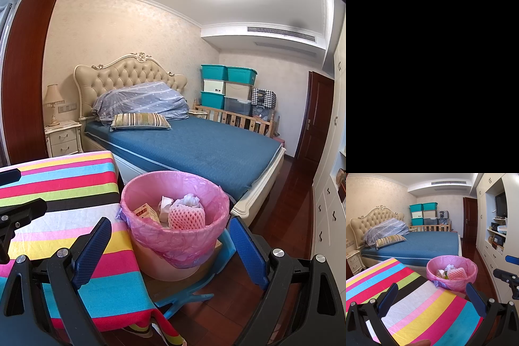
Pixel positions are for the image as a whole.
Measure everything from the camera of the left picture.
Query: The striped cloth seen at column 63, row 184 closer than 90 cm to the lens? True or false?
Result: True.
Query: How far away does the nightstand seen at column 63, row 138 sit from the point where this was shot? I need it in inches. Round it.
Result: About 59 in.
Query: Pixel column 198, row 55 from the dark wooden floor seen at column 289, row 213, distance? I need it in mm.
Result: About 3477 mm.
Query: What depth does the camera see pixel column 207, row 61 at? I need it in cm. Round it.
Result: About 321 cm.
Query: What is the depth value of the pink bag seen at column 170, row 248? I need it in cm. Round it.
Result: About 26 cm.
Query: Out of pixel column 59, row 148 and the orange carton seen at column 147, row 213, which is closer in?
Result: The orange carton seen at column 147, row 213.
